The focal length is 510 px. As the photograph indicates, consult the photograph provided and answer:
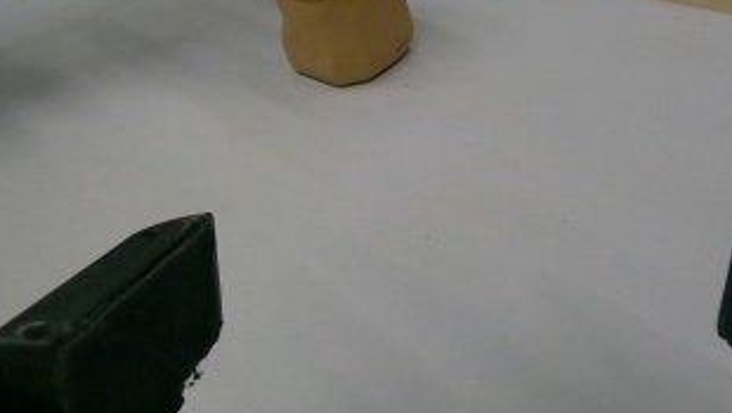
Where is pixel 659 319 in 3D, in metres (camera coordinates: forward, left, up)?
(0.178, -0.107, -0.042)

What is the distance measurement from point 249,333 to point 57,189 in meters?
0.16

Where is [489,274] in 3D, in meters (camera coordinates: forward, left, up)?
(0.205, -0.051, -0.028)

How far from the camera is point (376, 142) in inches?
10.93

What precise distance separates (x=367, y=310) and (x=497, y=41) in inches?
8.91

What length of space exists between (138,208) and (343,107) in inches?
4.86

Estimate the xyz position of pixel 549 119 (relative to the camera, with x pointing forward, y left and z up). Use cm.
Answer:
(27.2, -10.1, 4.8)

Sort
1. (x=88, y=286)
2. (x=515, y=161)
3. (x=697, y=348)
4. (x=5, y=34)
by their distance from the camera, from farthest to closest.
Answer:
(x=5, y=34) > (x=515, y=161) > (x=697, y=348) > (x=88, y=286)

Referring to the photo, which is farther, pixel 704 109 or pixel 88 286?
pixel 704 109

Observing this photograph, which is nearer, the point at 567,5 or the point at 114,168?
the point at 114,168

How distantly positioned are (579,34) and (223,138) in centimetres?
24.3

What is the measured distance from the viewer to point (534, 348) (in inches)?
7.04

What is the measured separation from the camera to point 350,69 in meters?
0.31

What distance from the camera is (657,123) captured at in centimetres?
25.6

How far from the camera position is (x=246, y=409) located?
0.596 ft

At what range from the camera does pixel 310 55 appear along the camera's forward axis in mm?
315

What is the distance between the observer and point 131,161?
0.30m

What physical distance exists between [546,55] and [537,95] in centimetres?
4.8

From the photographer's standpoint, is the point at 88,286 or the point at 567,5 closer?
the point at 88,286

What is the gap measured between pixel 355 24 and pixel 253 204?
0.12m

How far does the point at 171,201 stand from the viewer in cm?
26.7

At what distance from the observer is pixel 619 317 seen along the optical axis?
7.13 inches

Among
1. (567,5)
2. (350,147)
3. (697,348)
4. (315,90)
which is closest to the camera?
(697,348)
